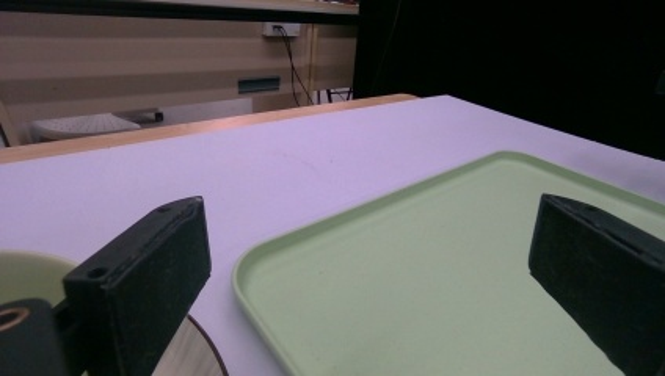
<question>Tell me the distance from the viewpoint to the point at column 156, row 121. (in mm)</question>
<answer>1760 mm from the camera.</answer>
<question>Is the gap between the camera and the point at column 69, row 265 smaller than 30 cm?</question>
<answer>yes</answer>
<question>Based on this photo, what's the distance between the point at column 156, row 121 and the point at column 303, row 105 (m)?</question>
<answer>About 0.791 m.</answer>
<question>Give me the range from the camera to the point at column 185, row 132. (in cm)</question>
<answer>The point at column 185, row 132 sits about 44.3 cm away.</answer>
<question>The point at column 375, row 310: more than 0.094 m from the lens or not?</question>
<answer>yes</answer>
